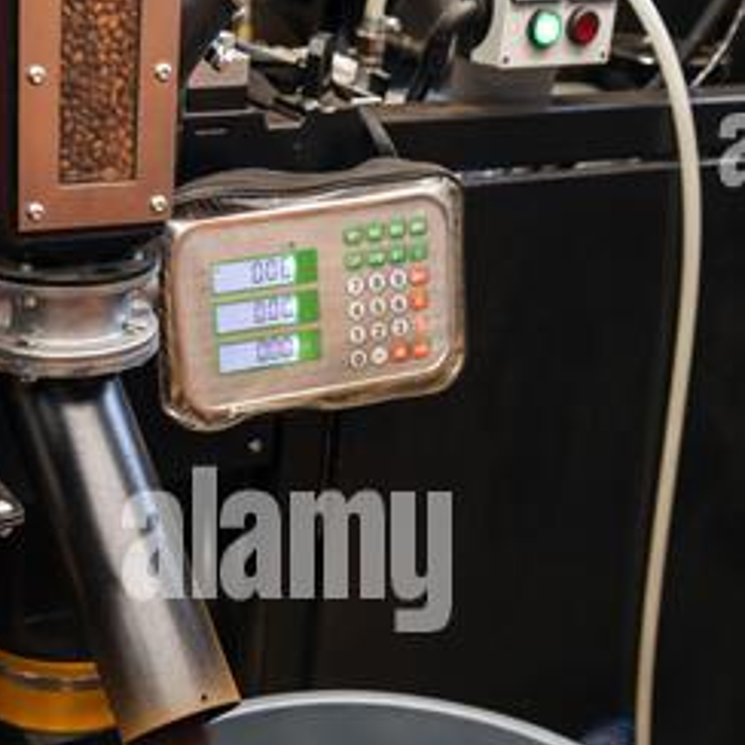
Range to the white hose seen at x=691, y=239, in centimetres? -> It's roughly 198.0cm from the lens.
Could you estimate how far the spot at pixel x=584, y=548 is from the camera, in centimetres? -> That's 211.6cm.
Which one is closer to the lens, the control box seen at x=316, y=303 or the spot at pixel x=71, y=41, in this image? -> The spot at pixel x=71, y=41, it seems.
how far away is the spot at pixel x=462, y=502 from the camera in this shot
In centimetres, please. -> The depth is 202.4cm.
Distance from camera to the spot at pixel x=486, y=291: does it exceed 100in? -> no
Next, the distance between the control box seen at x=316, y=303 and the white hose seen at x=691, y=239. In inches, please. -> 15.4in
